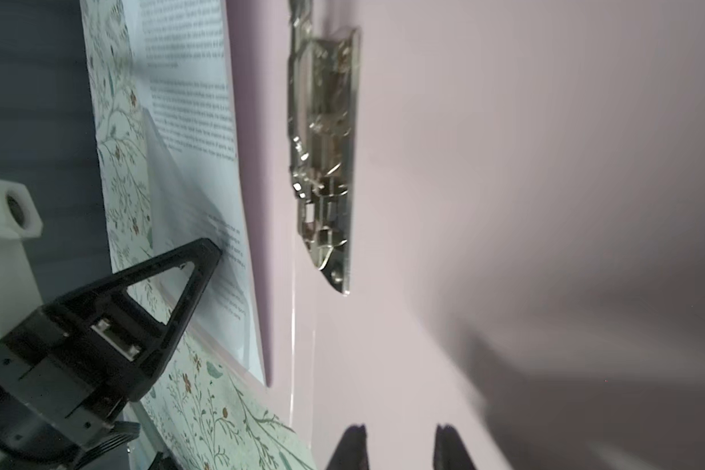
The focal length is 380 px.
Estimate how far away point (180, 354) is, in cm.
36.8
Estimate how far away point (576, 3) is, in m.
0.076
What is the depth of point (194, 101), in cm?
25.0
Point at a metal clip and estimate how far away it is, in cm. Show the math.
Location: (323, 60)
Endpoints: (288, 106), (355, 104)
Size in pixels = sqrt((355 - 288)^2 + (106 - 104)^2) = 67 px
Real size: about 2.3 cm
Distance = focal length * real size / size in pixels = 380 * 2.3 / 67 = 13.0 cm
